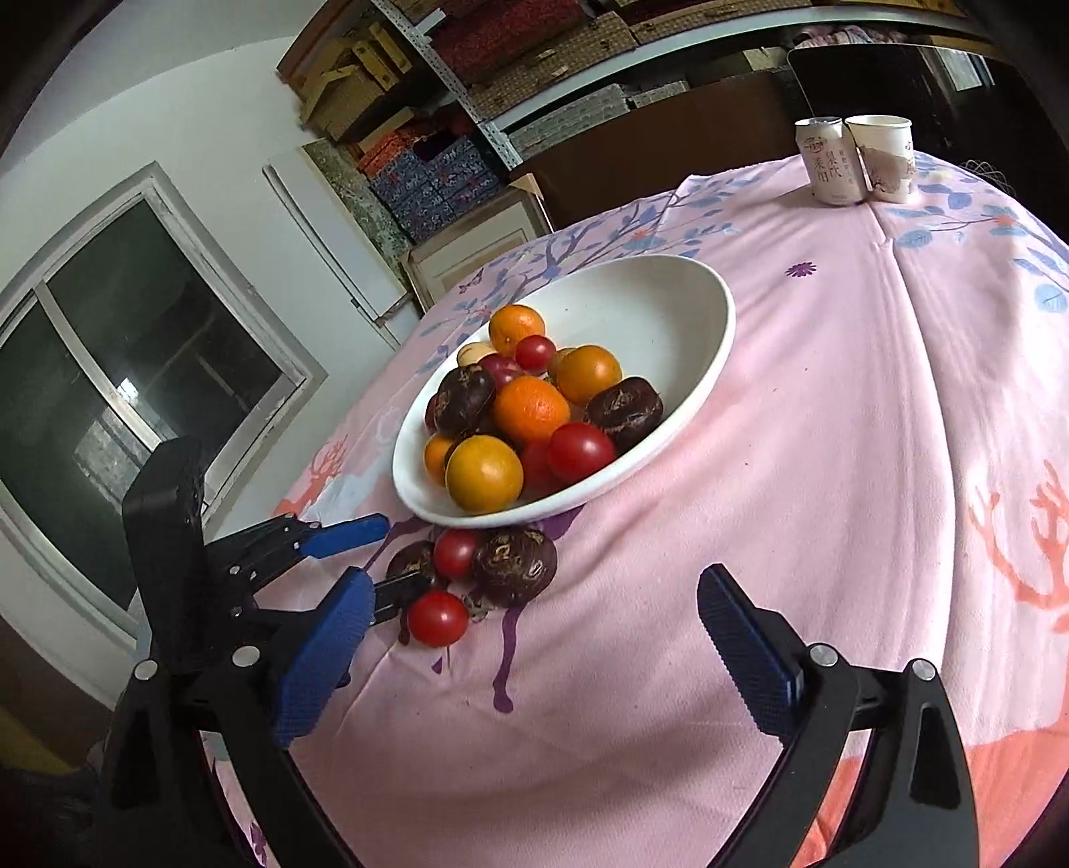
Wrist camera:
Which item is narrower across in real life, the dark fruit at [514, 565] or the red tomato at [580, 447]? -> the red tomato
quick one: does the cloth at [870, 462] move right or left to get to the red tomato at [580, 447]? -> left
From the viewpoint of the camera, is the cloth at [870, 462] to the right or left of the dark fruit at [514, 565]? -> right
